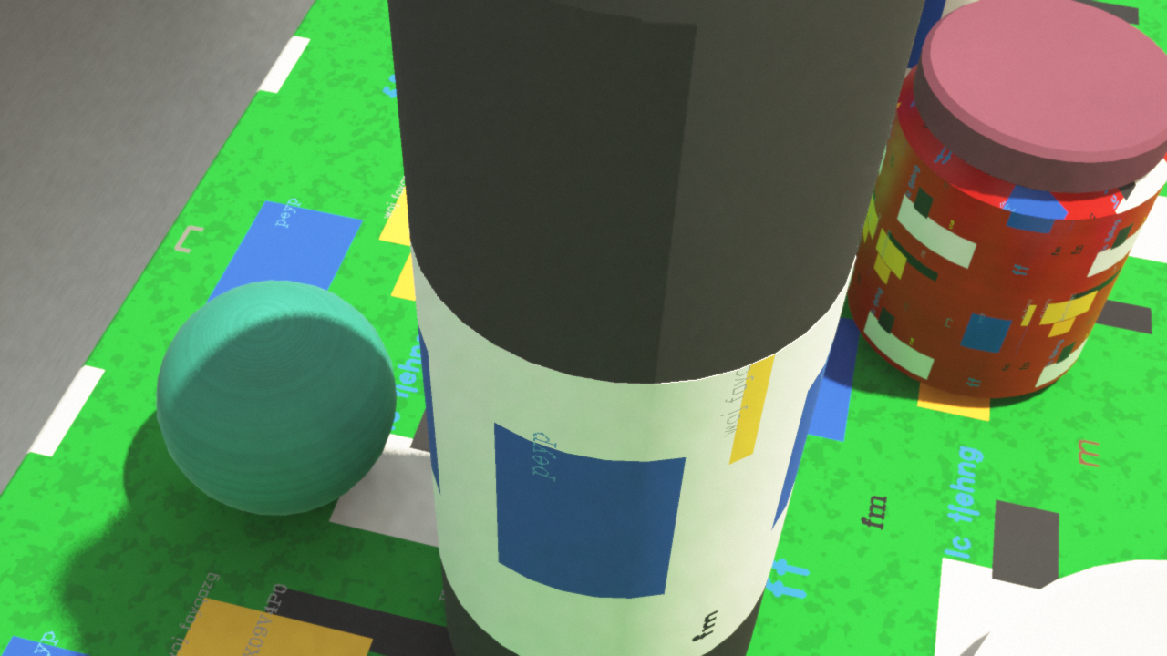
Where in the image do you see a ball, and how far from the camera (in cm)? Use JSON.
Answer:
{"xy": [276, 397], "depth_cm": 34.9}

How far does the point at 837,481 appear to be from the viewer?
1.342ft

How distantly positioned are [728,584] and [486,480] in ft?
0.216

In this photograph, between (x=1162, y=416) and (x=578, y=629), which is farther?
(x=1162, y=416)

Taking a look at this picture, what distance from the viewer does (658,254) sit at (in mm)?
209

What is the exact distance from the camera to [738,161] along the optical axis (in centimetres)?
19.6

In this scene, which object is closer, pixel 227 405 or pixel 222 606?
pixel 227 405

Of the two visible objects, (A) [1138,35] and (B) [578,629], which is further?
(A) [1138,35]

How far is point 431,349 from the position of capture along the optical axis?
10.40 inches

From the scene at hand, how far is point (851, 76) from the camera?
19.4 cm

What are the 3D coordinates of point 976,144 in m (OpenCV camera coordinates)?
(0.106, -0.050, 0.361)

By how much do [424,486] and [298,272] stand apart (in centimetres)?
9.9

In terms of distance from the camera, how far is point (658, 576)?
0.939 ft

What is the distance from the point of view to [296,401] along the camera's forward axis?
1.148 feet

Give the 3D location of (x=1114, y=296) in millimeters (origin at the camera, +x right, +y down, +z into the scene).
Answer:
(184, -11, 463)

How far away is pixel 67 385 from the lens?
1.219 m

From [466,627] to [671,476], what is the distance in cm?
10.6

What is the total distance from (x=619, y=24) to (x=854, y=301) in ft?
0.917
